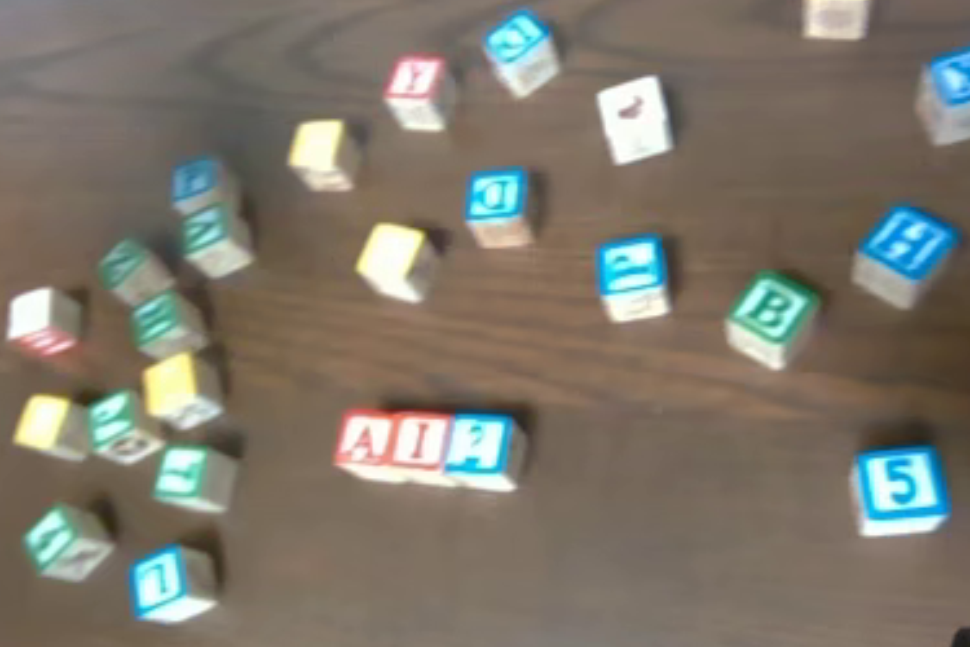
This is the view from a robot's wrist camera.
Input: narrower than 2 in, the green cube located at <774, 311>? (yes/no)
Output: Yes
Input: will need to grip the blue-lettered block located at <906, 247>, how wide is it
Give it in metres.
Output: 0.03 m
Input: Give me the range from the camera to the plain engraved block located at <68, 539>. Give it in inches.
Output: 18 in
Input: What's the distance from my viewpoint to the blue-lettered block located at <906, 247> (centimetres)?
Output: 37 cm
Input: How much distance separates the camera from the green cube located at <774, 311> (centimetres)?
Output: 38 cm
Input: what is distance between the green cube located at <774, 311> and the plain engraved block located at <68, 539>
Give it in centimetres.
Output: 39 cm
